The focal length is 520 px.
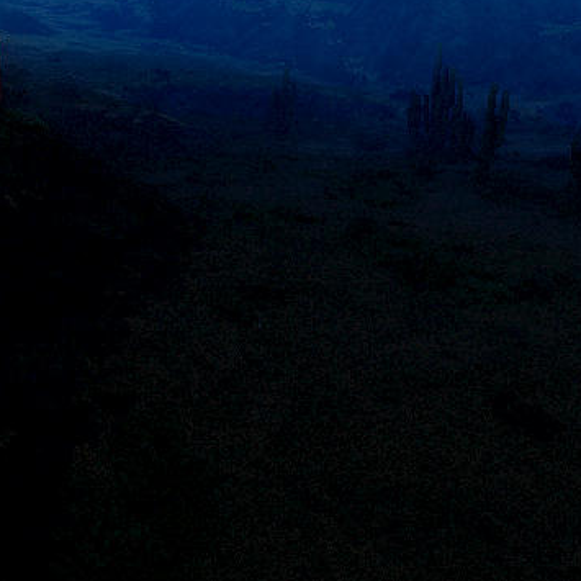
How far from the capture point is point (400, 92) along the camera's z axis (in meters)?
42.6

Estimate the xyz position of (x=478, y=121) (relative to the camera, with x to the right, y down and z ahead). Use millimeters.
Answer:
(14135, -12603, 38279)

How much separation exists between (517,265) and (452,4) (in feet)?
195

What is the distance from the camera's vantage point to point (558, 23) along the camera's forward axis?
5475cm

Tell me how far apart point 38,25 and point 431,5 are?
46.2 m

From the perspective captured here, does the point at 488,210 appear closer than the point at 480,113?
Yes

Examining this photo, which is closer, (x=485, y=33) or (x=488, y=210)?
(x=488, y=210)

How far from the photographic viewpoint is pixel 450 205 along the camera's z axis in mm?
15486

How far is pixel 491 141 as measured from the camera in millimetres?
18933

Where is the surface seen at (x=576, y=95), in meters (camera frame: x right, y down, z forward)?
(26.33, -17.83, 46.76)

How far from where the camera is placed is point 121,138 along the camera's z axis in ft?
67.7

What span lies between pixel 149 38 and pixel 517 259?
6831 cm

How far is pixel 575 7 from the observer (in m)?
56.5

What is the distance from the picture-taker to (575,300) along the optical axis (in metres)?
8.98

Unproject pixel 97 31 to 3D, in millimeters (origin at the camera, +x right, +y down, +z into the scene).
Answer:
(-26576, -35209, 66241)

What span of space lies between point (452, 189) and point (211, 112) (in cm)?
2182

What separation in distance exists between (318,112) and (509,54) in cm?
2685

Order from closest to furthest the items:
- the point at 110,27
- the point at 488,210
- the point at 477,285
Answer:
the point at 477,285, the point at 488,210, the point at 110,27

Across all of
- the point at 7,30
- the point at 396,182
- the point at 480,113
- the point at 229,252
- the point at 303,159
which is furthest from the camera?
the point at 7,30

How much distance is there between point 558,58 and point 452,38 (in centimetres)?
1123

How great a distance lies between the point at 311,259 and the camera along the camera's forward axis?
34.5ft

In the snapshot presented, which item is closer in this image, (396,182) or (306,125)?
(396,182)

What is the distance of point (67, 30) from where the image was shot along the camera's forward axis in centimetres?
6423
